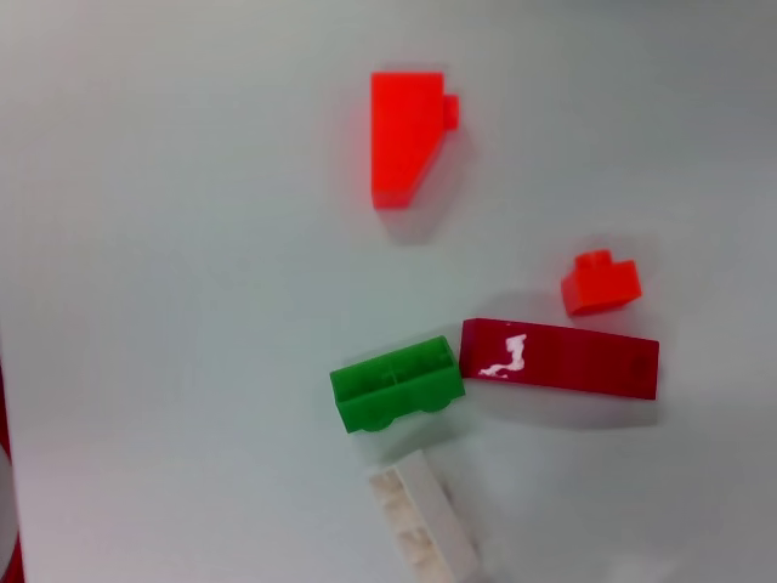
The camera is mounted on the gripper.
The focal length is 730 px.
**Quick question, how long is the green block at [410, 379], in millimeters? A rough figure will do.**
Approx. 30 mm.

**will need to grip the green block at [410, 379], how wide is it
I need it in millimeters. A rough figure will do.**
Approx. 16 mm.

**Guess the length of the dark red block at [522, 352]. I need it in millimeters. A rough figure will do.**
Approx. 48 mm.

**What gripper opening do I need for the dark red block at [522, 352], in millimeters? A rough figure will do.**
Approx. 15 mm.

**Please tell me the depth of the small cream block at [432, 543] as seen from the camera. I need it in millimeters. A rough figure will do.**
Approx. 177 mm.

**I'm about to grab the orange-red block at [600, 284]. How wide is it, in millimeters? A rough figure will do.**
Approx. 18 mm.

